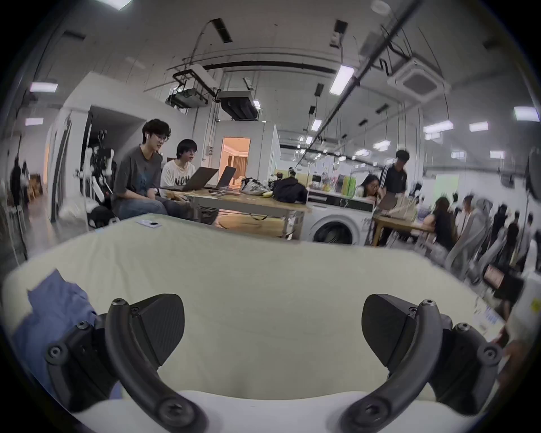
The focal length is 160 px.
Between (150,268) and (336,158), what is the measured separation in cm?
833.1

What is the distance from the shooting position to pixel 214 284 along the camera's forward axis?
410mm

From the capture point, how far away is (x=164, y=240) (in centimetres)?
59.0

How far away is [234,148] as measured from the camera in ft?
18.92

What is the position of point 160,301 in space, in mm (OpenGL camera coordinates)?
(-59, -45, -65)

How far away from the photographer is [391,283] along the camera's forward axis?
0.49m

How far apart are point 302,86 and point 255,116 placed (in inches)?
95.91

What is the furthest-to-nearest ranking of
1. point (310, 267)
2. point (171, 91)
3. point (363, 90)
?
1. point (363, 90)
2. point (171, 91)
3. point (310, 267)

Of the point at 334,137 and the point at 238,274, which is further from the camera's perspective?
the point at 334,137

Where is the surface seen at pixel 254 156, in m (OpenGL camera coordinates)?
(-0.637, 2.319, -5.791)

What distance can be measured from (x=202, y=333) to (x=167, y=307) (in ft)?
0.87

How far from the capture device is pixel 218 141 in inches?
220.58

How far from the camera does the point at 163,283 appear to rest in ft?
1.16

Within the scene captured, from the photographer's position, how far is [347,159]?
279.13 inches

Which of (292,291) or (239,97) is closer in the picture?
(292,291)

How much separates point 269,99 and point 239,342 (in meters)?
8.09

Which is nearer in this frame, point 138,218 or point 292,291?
point 292,291

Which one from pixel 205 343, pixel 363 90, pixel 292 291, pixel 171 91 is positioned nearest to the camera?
pixel 205 343

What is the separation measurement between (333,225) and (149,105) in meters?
5.38

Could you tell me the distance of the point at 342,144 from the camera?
720.4 cm

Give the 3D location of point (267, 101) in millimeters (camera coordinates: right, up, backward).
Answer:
(-137, 5316, -6183)

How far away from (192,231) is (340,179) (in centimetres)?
120.2

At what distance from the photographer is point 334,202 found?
3.775 feet
